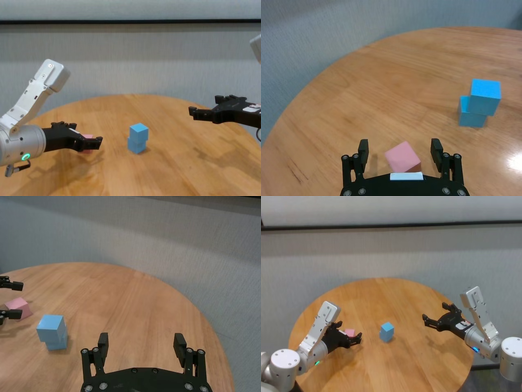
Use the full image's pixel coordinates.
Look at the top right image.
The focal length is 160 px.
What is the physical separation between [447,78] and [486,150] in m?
0.143

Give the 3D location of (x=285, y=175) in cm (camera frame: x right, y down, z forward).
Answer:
(-14.1, 10.2, 21.4)

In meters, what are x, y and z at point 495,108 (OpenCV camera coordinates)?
(0.120, 0.010, 0.181)

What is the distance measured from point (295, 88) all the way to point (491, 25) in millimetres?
911

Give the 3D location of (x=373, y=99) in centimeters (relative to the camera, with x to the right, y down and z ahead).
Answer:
(-3.0, 0.0, 28.9)

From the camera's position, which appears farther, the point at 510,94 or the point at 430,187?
the point at 510,94

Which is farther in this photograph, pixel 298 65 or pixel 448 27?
pixel 448 27

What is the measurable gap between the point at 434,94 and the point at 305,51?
0.304 meters

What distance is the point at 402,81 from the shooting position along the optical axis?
311 mm

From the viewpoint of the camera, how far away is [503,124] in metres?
0.213

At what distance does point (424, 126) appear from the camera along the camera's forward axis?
232mm

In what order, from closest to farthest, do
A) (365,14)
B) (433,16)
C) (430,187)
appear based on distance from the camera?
(430,187) → (365,14) → (433,16)

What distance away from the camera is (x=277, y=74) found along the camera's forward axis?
1.172ft

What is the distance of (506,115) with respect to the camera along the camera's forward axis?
0.221m

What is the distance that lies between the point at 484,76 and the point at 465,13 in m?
0.474

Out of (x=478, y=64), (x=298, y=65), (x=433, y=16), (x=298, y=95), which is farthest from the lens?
(x=433, y=16)

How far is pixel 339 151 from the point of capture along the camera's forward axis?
0.227 m

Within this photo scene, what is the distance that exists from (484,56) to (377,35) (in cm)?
28.0

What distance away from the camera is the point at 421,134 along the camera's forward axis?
22.3 cm

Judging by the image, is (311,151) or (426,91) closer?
(311,151)

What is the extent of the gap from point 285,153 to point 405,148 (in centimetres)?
18.7

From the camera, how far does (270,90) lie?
0.364 meters

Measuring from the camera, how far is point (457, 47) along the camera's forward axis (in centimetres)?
36.1
